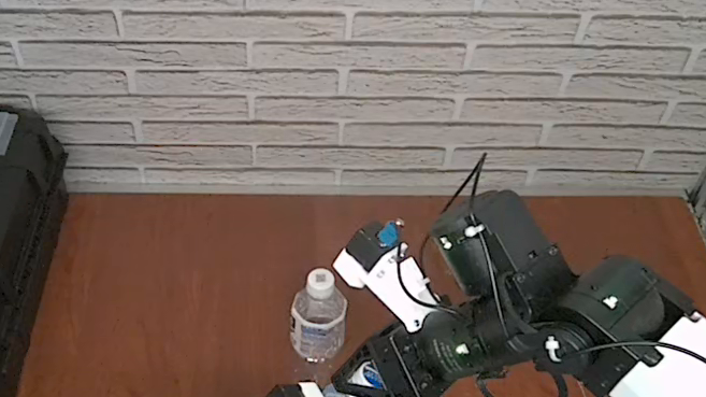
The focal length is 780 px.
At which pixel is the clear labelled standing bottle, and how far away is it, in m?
(319, 321), 0.871 m
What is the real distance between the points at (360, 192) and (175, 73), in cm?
34.6
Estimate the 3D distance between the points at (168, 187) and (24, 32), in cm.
32.1
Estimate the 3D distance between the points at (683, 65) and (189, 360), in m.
0.802
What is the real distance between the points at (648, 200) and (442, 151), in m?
0.344
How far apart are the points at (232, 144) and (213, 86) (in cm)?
11.3
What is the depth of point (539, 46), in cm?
107.3
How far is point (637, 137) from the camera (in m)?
1.189
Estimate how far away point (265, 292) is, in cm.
110.5
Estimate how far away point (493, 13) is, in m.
1.036
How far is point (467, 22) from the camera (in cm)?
104.2
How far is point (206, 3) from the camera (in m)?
1.023
